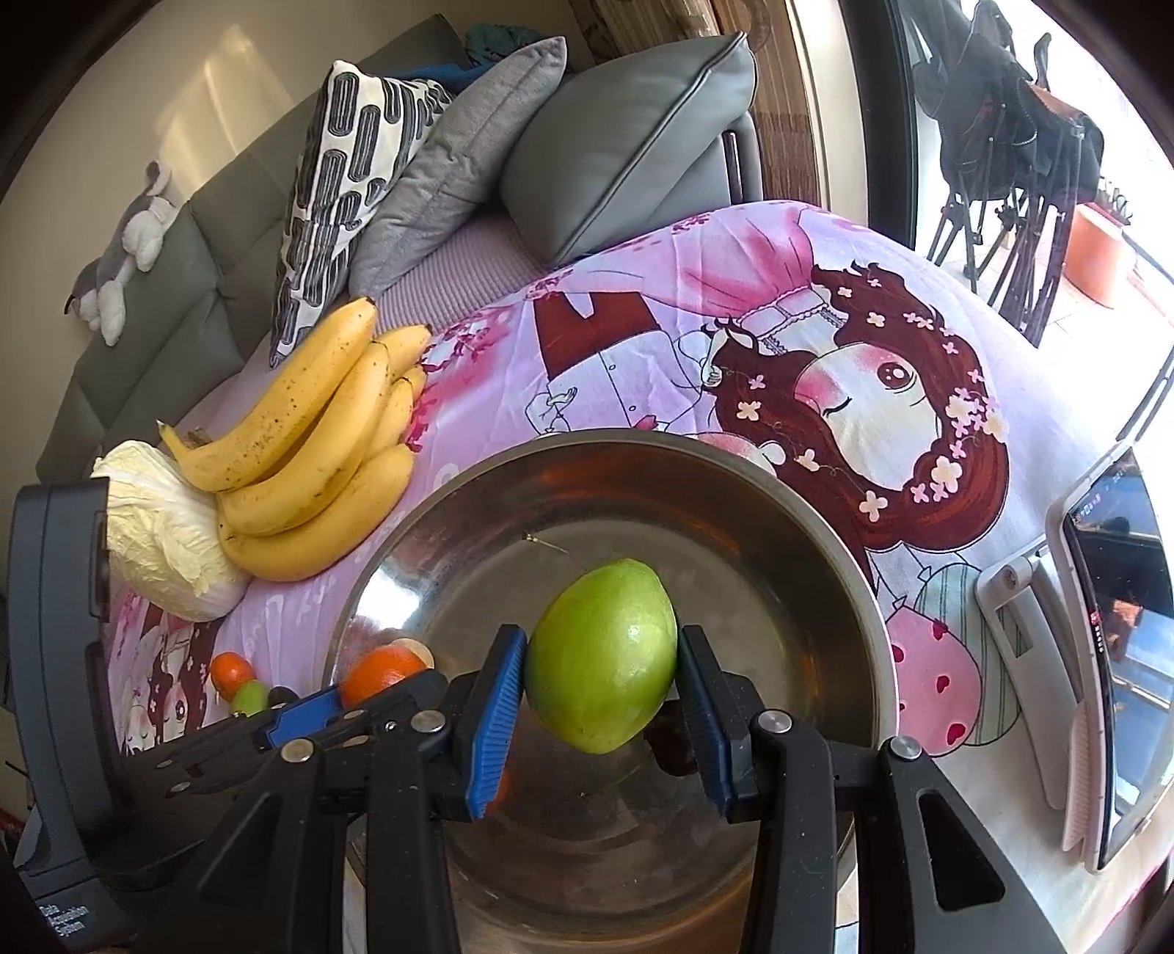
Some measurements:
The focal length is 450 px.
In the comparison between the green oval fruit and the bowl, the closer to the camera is the green oval fruit.
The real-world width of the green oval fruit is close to 3.8 cm.
